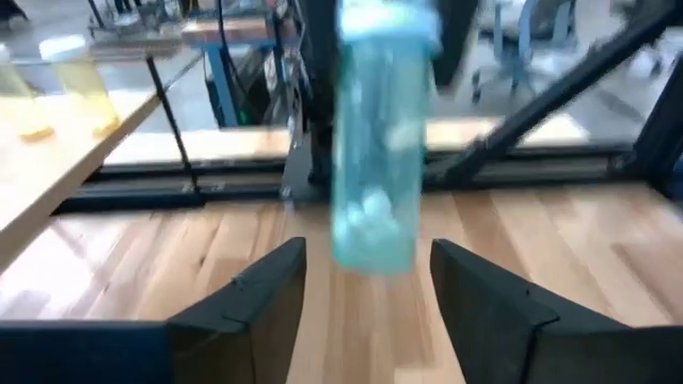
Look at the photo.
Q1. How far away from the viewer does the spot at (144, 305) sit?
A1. about 30.6 cm

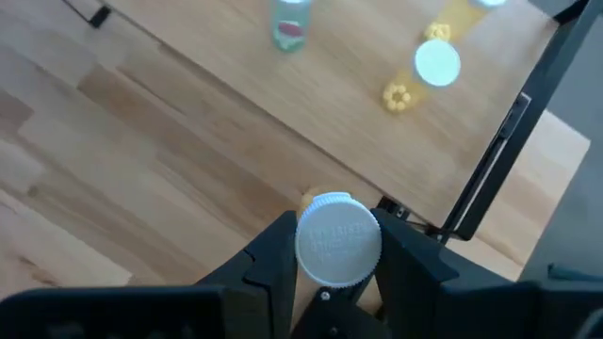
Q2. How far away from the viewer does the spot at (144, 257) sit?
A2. about 33.6 cm

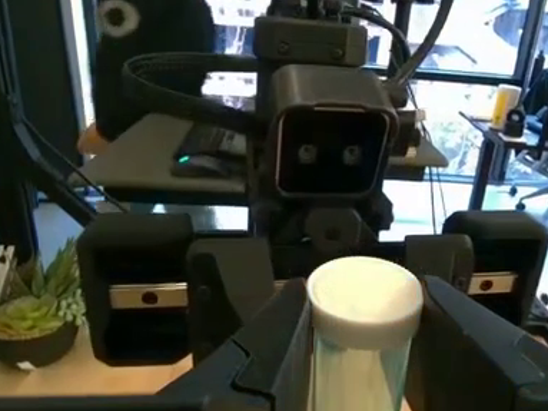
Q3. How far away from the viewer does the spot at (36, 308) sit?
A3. about 54.6 cm

